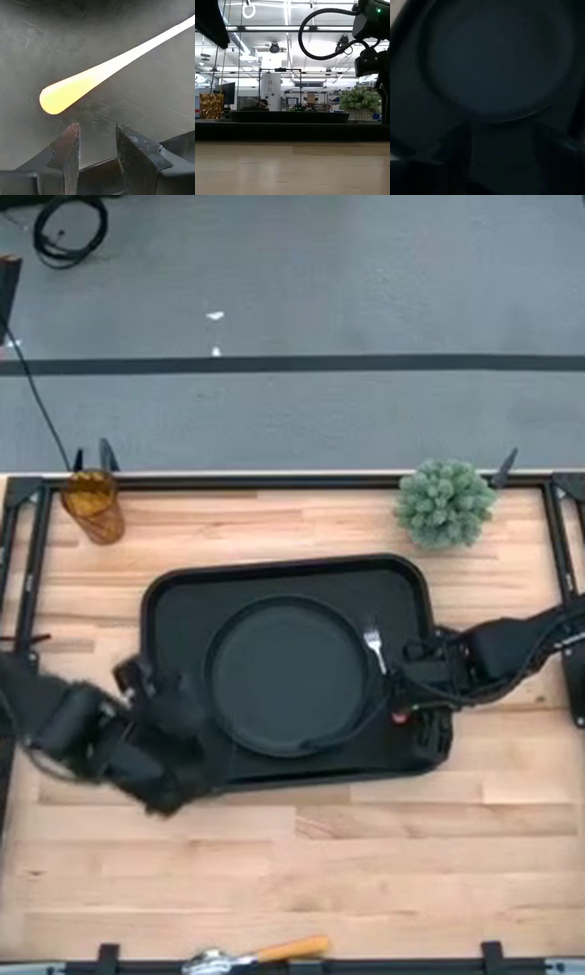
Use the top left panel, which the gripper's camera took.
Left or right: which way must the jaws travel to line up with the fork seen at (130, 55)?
The answer is right.
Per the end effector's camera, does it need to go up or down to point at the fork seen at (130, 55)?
Looks like up.
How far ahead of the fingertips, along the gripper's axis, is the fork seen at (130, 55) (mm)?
32 millimetres along the approach axis.
